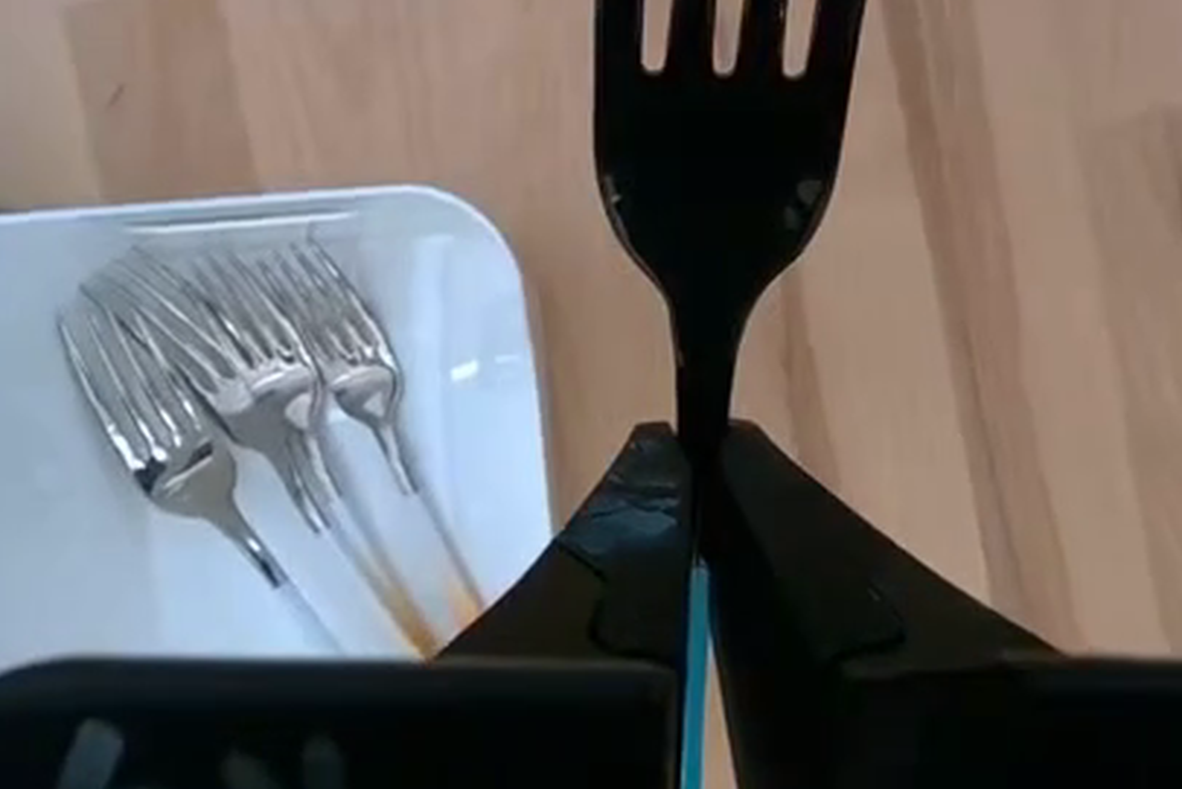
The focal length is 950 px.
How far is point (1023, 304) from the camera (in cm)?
26.6
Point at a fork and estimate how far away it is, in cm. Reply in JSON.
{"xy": [714, 138], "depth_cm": 10.0}
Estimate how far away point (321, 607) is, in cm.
27.6
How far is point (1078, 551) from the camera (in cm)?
27.0
